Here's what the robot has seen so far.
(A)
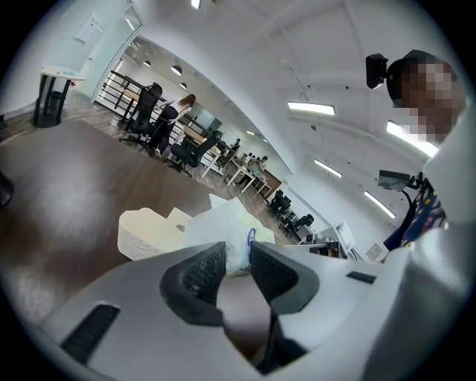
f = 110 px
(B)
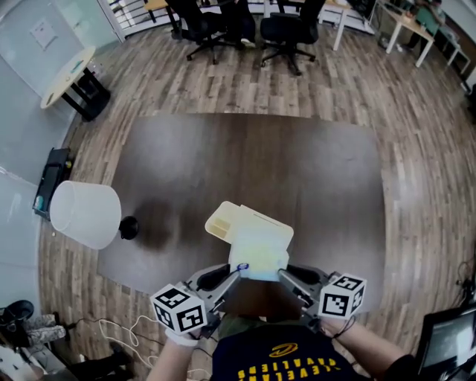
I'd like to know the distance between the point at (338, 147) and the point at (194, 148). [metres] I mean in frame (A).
That's roughly 4.25 m.
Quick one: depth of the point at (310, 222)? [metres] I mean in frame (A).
Looks like 3.54 m.
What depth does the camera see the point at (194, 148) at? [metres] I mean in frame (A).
That's 1.73 m.
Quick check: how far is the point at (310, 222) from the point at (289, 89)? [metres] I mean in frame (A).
Roughly 4.32 m.
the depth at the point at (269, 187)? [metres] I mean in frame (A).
Around 5.92 m.
